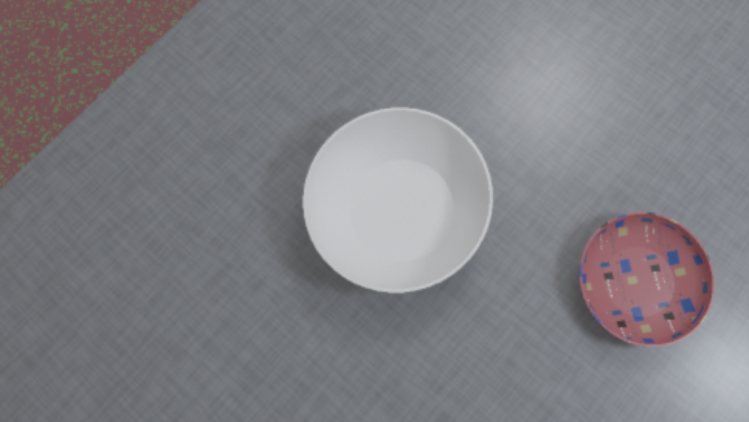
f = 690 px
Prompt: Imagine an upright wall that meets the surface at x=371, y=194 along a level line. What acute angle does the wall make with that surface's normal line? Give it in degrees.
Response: 0

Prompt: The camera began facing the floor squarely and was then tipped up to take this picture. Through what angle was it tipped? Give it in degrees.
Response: 14

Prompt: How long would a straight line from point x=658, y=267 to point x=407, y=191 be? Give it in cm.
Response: 31

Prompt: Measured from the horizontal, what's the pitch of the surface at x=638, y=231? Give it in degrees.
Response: 34

